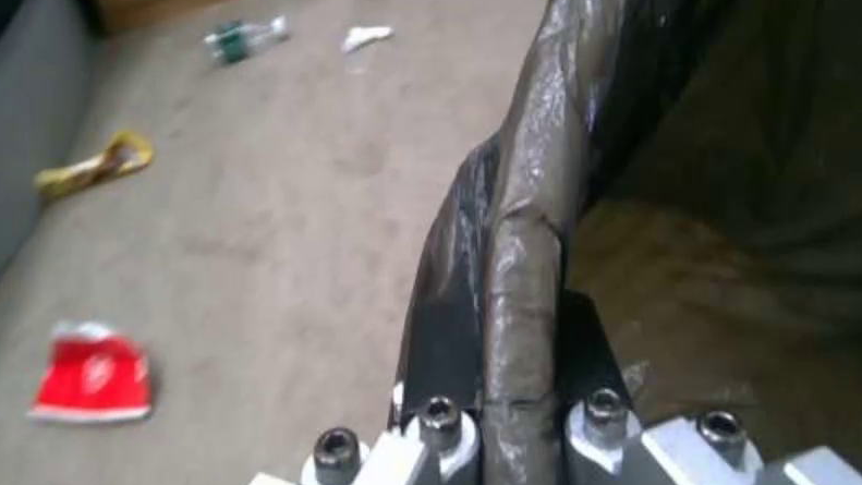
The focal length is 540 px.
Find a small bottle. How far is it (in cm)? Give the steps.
Position in the image: (235, 40)
Endpoints: (212, 52), (283, 17)
Apparent size = sqrt((283 - 212)^2 + (52 - 17)^2) = 79 px
Real size ≈ 17.0 cm
Depth = focal length * real size / apparent size = 540 * 17.0 / 79 = 116.2 cm
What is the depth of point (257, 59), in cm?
121.5
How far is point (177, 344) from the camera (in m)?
0.750
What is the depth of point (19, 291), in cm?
86.6
